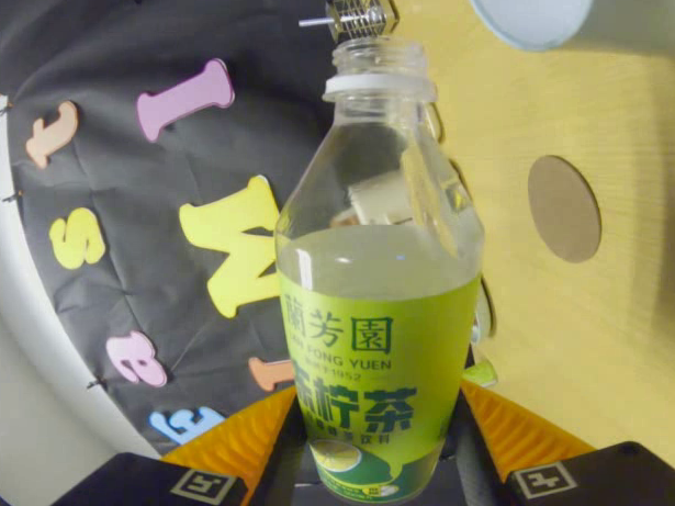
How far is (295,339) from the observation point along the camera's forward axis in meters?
0.09

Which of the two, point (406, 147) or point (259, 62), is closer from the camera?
point (406, 147)

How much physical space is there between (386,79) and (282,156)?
80.2cm

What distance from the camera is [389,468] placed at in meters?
0.10

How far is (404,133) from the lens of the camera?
0.279ft

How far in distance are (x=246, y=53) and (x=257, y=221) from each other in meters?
0.52

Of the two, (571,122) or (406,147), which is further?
(571,122)

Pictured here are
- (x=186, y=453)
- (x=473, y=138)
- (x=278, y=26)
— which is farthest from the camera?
(x=278, y=26)

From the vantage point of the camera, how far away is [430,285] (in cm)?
7.9

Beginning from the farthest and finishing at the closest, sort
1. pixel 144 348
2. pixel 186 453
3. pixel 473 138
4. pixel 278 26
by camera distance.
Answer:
pixel 144 348 > pixel 278 26 > pixel 473 138 > pixel 186 453

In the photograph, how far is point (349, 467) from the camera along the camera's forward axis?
4.00 inches

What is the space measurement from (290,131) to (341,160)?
2.641 feet

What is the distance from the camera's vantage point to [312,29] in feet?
2.38

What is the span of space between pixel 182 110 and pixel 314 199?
3.156 feet

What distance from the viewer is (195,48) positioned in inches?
30.37

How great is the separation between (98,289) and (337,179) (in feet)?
4.02

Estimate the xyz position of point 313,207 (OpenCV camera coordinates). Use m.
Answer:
(-0.006, -0.012, 0.085)

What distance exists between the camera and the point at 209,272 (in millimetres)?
950

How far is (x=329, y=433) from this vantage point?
0.317 ft

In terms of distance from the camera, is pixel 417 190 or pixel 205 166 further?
pixel 205 166

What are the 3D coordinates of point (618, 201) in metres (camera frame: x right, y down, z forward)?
(0.205, -0.043, 0.197)

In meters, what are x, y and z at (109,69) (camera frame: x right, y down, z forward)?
(-0.765, -0.651, 0.794)

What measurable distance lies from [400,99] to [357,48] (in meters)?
0.02
